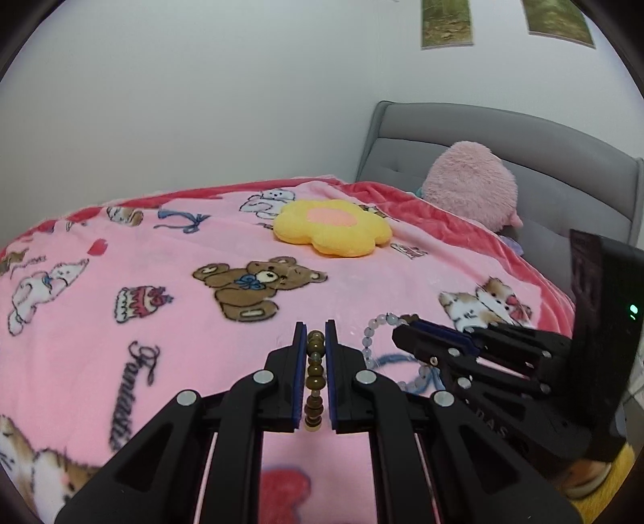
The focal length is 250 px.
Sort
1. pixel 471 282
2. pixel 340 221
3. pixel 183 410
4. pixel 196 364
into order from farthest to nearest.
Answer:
pixel 340 221, pixel 471 282, pixel 196 364, pixel 183 410

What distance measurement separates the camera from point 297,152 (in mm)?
1240

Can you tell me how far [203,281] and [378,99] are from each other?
1.56 m

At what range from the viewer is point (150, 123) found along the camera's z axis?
78.7 cm

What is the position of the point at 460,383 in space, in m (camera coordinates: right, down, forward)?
(0.068, 0.054, 0.096)

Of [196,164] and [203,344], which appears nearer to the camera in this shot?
[203,344]

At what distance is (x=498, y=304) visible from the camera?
0.44 metres

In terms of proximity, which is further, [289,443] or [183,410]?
[289,443]

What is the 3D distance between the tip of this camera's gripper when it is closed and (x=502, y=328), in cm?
13.7

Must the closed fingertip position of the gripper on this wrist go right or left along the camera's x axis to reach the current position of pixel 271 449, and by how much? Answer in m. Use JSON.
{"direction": "left", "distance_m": 0.046}

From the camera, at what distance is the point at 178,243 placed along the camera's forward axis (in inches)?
20.43

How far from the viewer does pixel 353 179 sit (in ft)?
4.95

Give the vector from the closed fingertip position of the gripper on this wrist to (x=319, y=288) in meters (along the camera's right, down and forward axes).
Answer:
(0.001, -0.003, 0.307)

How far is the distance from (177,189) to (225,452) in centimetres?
125.1

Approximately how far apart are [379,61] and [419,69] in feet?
0.86

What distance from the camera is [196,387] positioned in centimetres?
23.5

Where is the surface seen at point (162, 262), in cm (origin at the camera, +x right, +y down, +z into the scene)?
(-32.5, -1.7, 43.9)

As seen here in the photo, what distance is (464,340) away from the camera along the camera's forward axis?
137 millimetres

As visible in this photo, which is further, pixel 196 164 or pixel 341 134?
pixel 341 134

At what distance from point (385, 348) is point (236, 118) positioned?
3.883 feet

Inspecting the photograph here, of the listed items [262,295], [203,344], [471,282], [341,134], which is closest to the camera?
[203,344]

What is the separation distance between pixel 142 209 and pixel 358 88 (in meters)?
1.34

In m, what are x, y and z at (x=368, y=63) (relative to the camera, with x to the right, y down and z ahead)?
(0.308, -1.288, 1.120)

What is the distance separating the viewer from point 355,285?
1.507 ft

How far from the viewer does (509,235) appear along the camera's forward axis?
0.70 metres

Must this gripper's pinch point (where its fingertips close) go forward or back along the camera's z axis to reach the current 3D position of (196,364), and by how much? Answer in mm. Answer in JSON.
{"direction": "forward", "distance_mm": 131}

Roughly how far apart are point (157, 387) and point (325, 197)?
0.88 m
